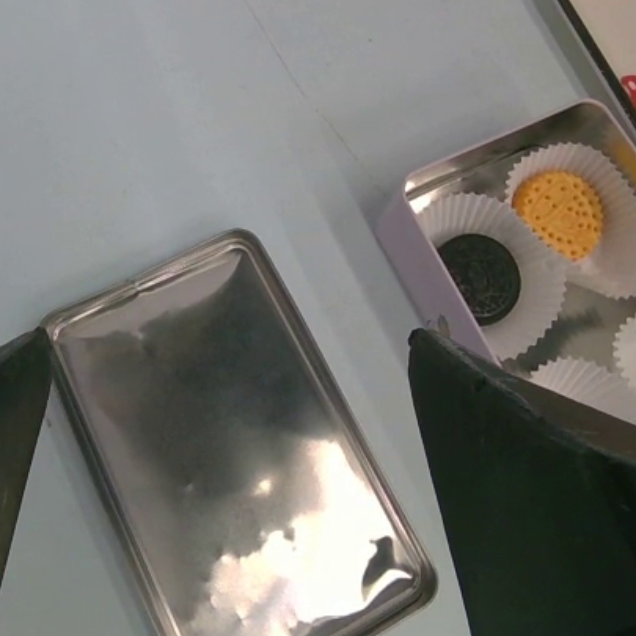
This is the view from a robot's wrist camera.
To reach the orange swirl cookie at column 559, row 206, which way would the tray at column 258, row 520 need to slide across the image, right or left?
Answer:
Right.
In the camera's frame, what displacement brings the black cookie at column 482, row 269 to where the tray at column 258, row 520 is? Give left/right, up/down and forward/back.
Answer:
112 mm to the left, then 114 mm down, then 26 mm back.
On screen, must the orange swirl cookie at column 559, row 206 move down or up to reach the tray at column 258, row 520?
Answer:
Down.
